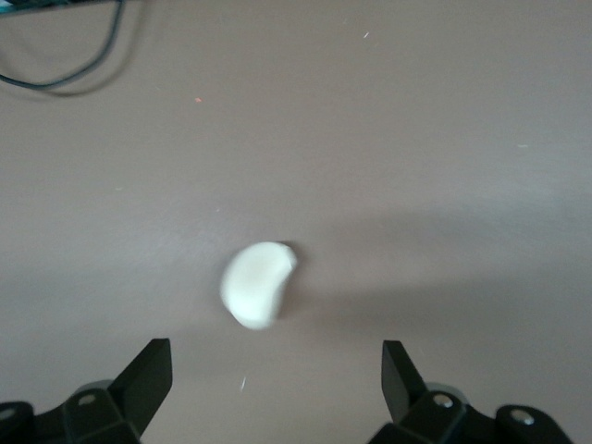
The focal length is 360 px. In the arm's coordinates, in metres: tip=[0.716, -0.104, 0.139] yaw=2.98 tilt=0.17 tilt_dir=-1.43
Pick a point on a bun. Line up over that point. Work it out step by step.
Bun: pixel (257, 285)
Where the gripper would land: (295, 313)
Offset right in the image ≈ -0.030 m
Offset up in the image ≈ 0.024 m
Image right, in the arm's axes = (cos(yaw), sin(yaw)) = (cos(2.98), sin(2.98)) = (-0.987, 0.161)
Image up, in the arm's axes = (-sin(yaw), cos(yaw)) = (-0.161, -0.987)
Move = offset right · image right + offset up · image up = -0.030 · (-0.987, 0.161) + 0.024 · (-0.161, -0.987) = (0.026, -0.029) m
Goal = tip + move = (0.716, -0.104) + (0.026, -0.029) = (0.742, -0.133) m
Distance to move = √(0.026² + (-0.029)²) = 0.039 m
Lined up before moving (within 0.02 m)? 0.039 ≥ 0.02, so no
